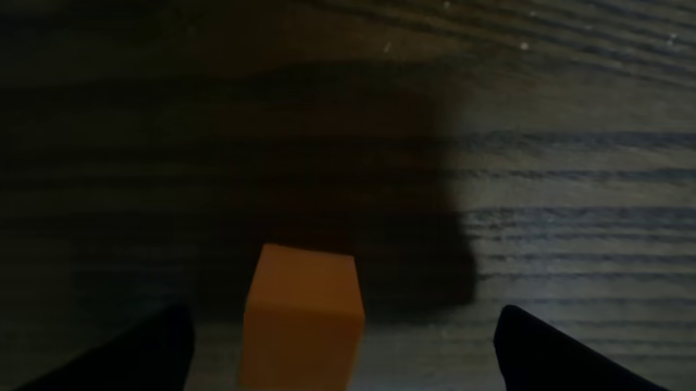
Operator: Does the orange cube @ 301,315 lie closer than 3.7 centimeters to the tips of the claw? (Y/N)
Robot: Y
